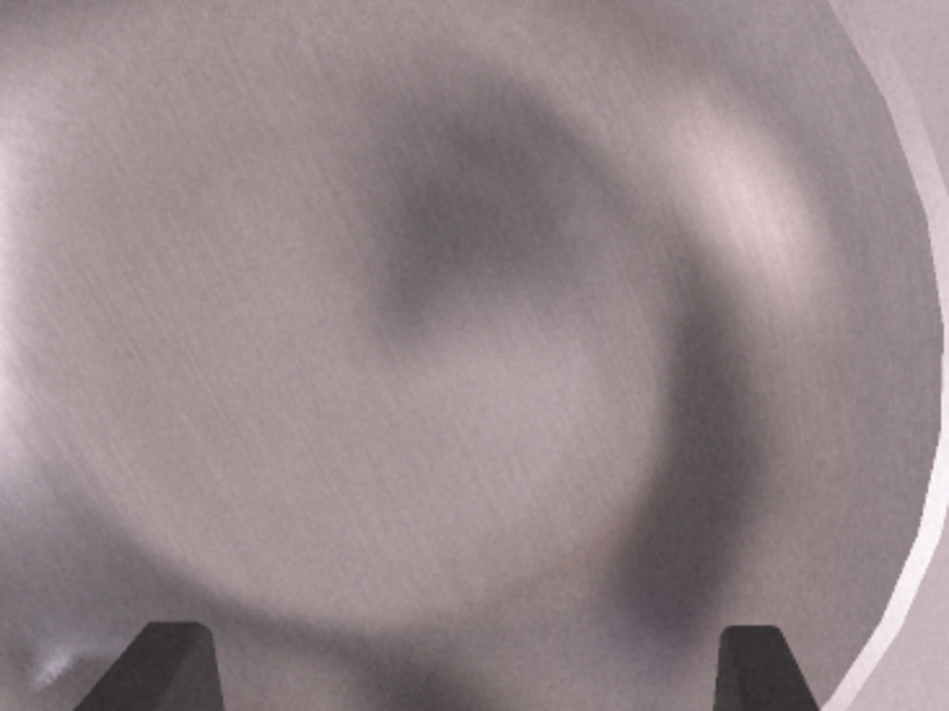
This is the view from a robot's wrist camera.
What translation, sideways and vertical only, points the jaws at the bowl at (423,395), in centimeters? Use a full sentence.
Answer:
The horizontal and vertical correction to target the bowl is 1.2 centimeters to the left and 0.5 centimeters up.
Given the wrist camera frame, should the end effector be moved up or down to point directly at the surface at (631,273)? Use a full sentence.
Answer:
Pointing the TCP at the surface at (631,273) means moving it in the image up.
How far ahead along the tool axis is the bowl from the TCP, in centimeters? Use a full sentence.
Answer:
The remaining forward travel before the fingers are even with the bowl is 6.4 centimeters.
